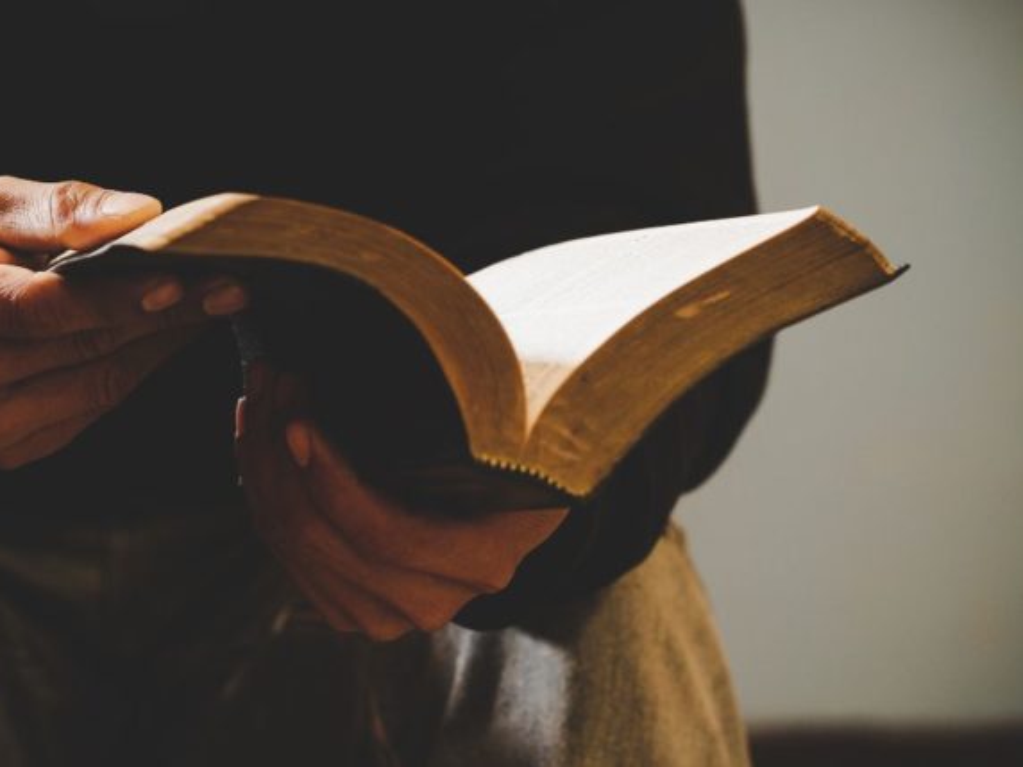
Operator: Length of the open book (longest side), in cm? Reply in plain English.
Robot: I'd say 26.0 cm.
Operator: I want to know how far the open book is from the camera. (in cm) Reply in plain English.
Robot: Roughly 42.8 cm from the viewpoint.
